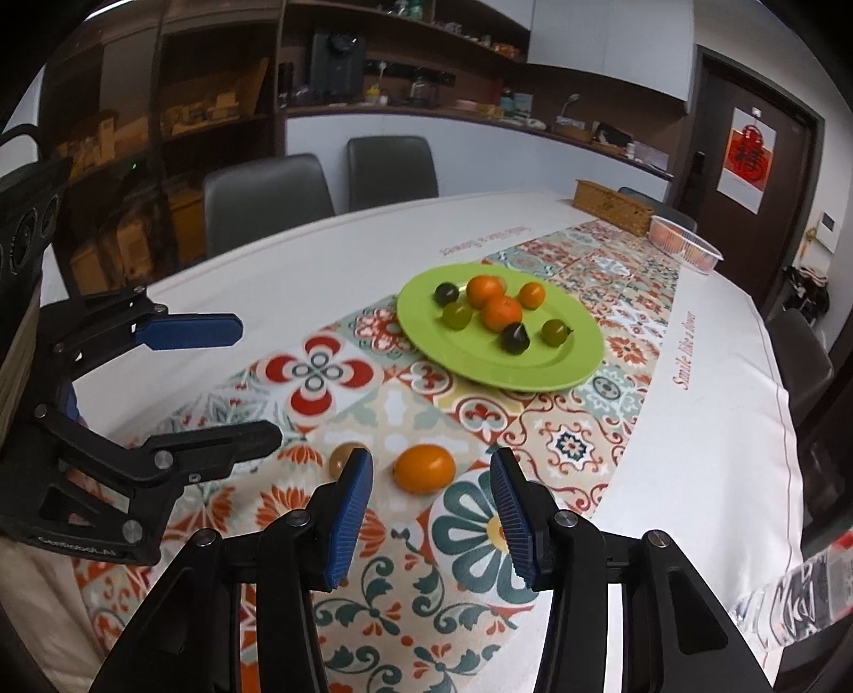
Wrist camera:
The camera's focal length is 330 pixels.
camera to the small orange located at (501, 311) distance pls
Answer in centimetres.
The small orange located at (501, 311) lies at roughly 30.7cm from the camera.
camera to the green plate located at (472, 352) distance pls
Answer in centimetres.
The green plate located at (472, 352) lies at roughly 29.9cm from the camera.
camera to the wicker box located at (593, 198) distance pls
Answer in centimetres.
The wicker box located at (593, 198) lies at roughly 84.2cm from the camera.
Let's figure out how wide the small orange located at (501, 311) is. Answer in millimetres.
The physical width of the small orange located at (501, 311) comes out to 40mm.
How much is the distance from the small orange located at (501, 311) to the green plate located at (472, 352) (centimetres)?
Going straight from the small orange located at (501, 311) to the green plate located at (472, 352) covers 5.0cm.
